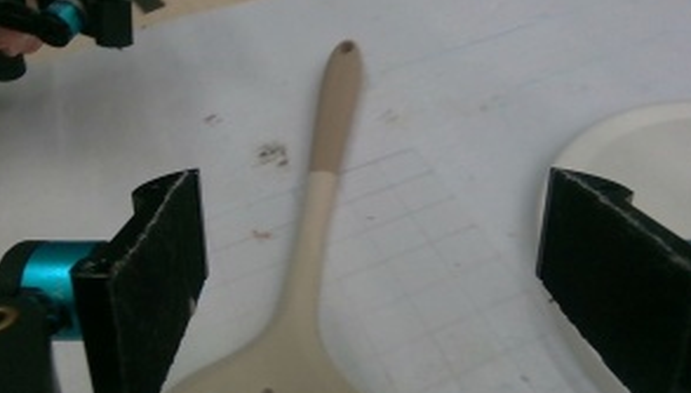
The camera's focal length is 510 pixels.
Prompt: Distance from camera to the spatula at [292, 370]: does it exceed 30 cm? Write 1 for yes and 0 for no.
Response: 0

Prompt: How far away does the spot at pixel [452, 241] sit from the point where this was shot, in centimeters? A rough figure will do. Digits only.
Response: 24

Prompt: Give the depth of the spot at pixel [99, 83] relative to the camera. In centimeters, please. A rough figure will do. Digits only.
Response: 33

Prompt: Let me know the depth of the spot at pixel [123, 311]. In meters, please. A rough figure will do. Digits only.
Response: 0.07

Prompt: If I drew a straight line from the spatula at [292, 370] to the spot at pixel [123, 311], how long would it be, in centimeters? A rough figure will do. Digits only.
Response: 14

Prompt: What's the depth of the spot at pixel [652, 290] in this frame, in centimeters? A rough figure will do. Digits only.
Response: 8

